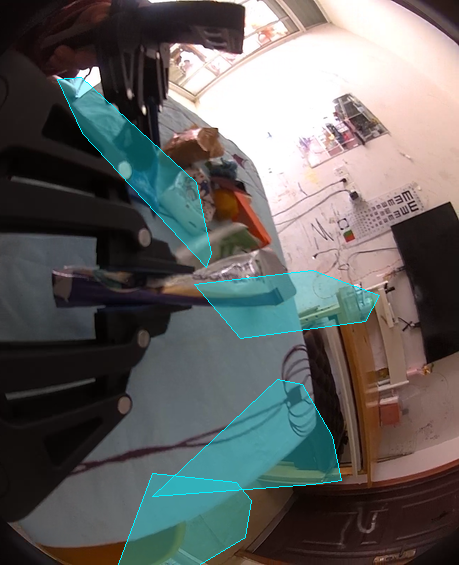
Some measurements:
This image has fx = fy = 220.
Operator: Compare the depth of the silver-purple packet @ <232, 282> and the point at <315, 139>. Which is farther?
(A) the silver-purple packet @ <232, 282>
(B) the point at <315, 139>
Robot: (B)
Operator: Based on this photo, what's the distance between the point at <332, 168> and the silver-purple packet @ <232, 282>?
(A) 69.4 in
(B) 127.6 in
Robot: (A)
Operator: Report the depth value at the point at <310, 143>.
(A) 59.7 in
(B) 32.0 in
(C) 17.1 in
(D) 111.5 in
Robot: (A)
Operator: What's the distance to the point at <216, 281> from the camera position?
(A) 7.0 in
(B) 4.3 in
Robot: (B)
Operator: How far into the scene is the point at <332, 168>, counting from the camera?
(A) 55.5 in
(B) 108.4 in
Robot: (A)
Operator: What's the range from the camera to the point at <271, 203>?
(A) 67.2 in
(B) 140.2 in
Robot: (A)
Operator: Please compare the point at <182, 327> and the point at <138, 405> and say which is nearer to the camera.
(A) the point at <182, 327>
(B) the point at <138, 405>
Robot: (B)
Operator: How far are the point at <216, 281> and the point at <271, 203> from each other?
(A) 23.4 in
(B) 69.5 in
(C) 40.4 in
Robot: (B)
